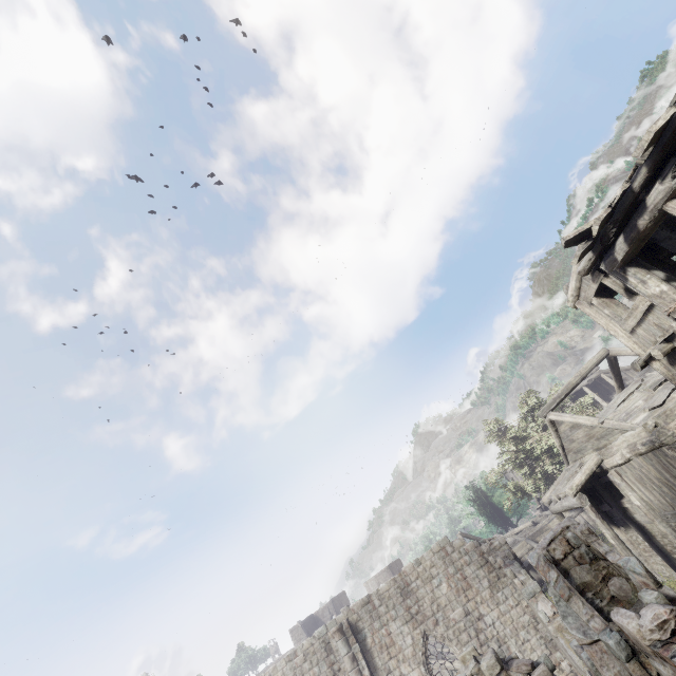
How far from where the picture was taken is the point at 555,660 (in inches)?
630

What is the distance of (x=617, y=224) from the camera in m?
8.07

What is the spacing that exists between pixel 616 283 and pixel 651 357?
7.96 ft

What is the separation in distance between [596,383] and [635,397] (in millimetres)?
26379

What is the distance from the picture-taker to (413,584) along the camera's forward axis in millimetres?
18797

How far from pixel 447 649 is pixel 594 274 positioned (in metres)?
33.6

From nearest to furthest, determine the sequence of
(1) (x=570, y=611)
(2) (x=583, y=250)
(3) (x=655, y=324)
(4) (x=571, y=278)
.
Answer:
(1) (x=570, y=611) < (2) (x=583, y=250) < (3) (x=655, y=324) < (4) (x=571, y=278)

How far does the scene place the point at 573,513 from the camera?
96.8ft

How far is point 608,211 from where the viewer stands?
7.55 meters

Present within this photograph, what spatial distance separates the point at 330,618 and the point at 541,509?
3124cm

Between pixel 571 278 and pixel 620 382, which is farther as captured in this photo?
pixel 620 382

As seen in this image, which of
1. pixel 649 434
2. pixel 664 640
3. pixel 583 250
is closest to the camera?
pixel 664 640

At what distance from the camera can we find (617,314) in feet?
32.4

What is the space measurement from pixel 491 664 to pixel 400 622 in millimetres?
10436

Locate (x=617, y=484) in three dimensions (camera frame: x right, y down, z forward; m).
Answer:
(12.60, 6.60, 15.24)

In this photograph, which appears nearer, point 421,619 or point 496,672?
point 496,672

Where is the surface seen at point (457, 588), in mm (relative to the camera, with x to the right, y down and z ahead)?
(6468, 13533, 18234)

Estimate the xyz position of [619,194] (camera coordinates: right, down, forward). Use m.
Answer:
(6.07, -3.08, 7.29)

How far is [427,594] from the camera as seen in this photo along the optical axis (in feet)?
60.5

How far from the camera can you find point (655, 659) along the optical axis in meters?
4.87

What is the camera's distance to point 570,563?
22.1 feet

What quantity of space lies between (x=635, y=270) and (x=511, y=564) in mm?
15543

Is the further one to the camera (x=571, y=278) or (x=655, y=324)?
(x=571, y=278)
